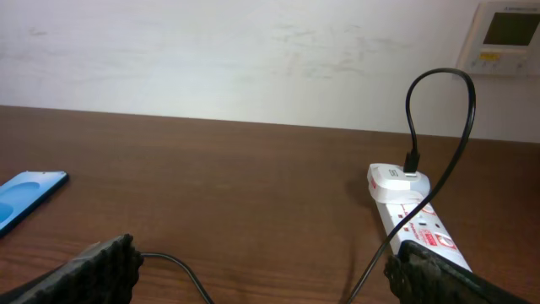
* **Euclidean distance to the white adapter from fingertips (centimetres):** 29.6
